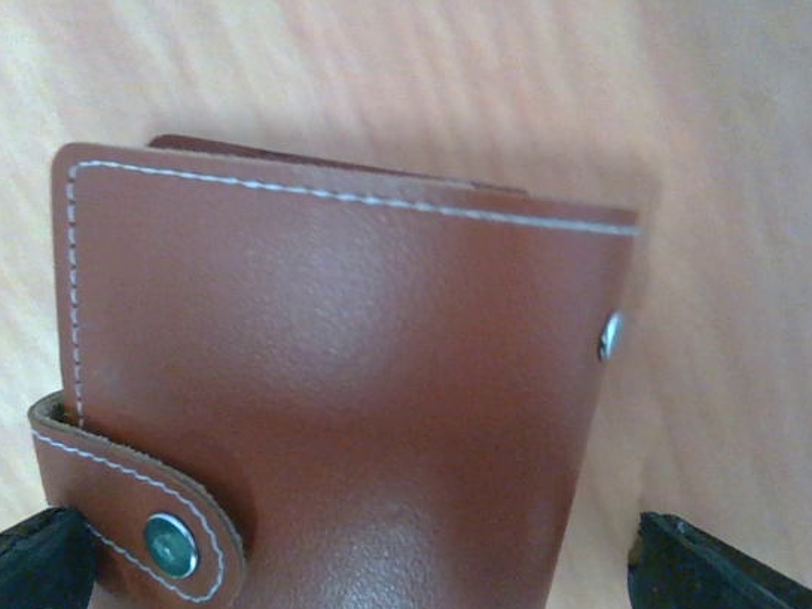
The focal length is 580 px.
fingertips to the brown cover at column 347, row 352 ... 4.0 centimetres
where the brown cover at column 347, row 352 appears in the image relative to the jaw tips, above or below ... above
